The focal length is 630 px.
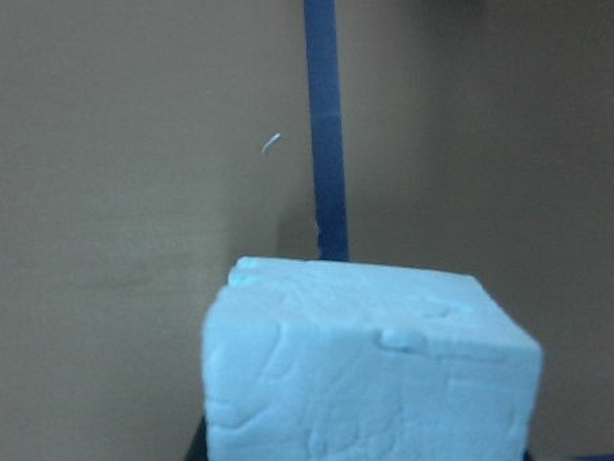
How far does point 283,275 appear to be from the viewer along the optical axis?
0.140 meters

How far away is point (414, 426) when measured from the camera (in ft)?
0.377

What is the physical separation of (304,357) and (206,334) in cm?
1.8

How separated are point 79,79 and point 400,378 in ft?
0.473

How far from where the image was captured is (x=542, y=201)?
20.6 centimetres

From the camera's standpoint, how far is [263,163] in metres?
0.203

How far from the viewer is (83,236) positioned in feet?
0.669

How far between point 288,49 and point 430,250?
0.080 m

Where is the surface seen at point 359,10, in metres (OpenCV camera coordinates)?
(0.017, -0.070, 0.198)

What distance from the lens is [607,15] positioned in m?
0.199

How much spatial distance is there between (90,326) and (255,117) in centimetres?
8.7

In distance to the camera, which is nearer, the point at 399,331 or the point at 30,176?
the point at 399,331

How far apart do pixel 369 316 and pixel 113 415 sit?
12.7cm

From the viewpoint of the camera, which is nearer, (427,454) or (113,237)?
(427,454)

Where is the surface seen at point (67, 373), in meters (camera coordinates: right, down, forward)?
(-0.079, 0.047, 0.208)

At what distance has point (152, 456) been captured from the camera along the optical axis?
0.696ft

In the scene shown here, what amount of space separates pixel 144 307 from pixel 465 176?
4.45 inches

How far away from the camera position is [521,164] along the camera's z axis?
204mm

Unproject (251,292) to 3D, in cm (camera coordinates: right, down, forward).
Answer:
(-1.1, 1.2, 12.8)

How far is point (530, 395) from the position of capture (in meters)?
0.114
